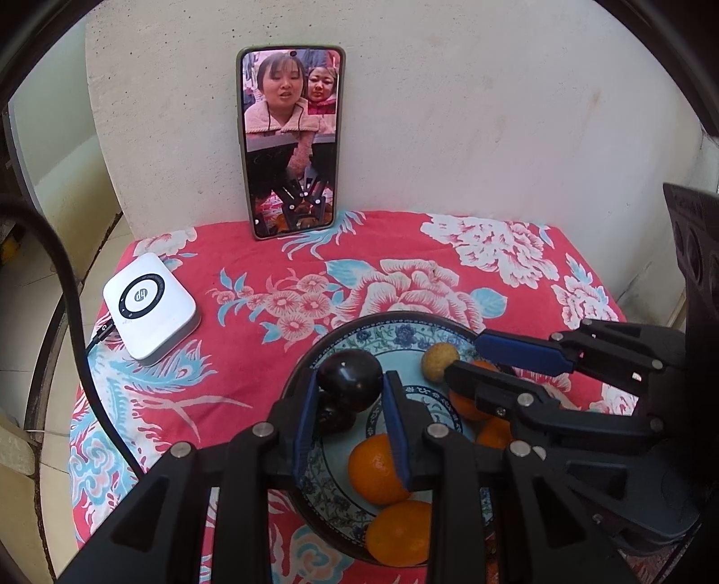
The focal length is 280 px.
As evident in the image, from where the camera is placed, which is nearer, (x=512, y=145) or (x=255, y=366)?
(x=255, y=366)

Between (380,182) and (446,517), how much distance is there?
0.826 feet

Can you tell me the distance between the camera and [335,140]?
7.33 inches

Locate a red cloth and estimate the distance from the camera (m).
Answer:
(252,360), 0.157 m

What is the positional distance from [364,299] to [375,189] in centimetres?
11.6

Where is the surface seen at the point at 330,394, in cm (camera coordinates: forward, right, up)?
(11.2, -0.7, -3.7)

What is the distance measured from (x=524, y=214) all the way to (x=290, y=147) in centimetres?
30.2

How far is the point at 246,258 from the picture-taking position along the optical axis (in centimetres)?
20.9

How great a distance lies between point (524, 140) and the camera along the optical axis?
0.211 meters

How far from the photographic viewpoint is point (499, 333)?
0.138 meters

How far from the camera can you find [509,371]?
0.481ft

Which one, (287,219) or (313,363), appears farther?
(287,219)

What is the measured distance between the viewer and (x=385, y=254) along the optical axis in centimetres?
22.6

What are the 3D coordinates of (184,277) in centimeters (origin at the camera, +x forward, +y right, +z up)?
(19.3, -13.2, 2.4)

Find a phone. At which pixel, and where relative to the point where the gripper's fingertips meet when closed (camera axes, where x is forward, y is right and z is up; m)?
(291, 143), offset (0.045, -0.041, 0.157)

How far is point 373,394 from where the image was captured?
4.43 inches

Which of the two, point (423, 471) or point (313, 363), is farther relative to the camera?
point (313, 363)

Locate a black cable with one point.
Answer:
(100,335)

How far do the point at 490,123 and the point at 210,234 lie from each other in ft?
0.946

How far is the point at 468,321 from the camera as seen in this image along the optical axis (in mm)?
193

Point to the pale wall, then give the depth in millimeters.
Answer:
(494, 112), 187 millimeters
